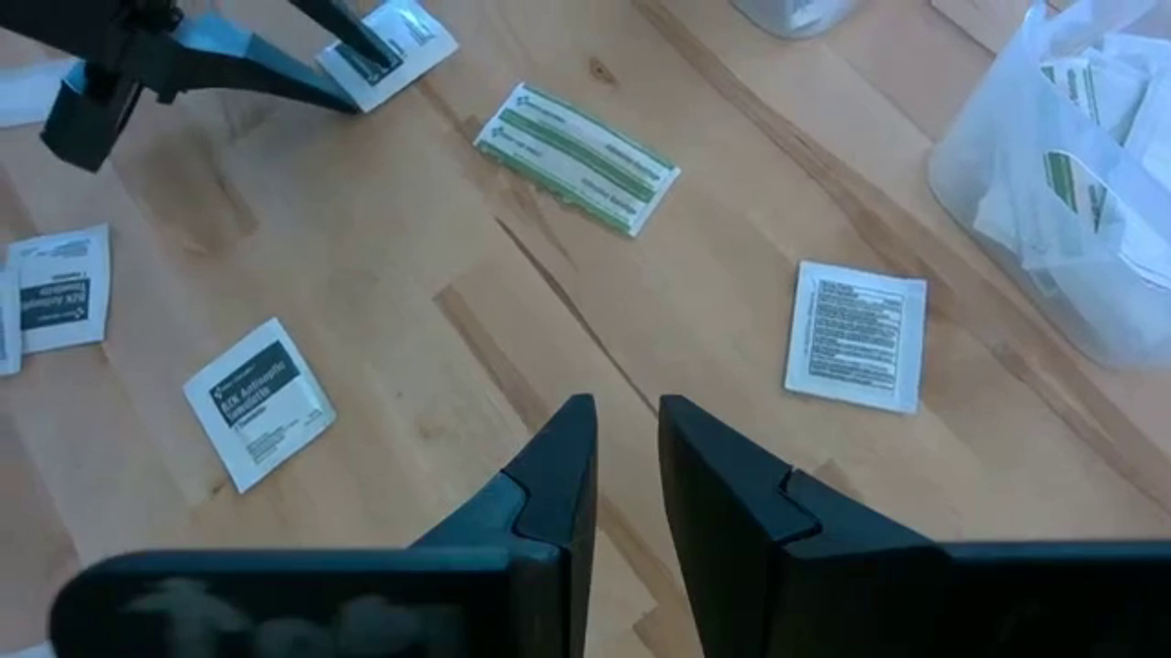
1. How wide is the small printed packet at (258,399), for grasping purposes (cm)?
5
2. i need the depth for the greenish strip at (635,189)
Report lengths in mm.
266
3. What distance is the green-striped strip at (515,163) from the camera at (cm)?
27
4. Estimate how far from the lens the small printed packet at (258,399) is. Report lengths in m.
0.25
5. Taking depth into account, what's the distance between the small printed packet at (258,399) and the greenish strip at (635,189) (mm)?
186
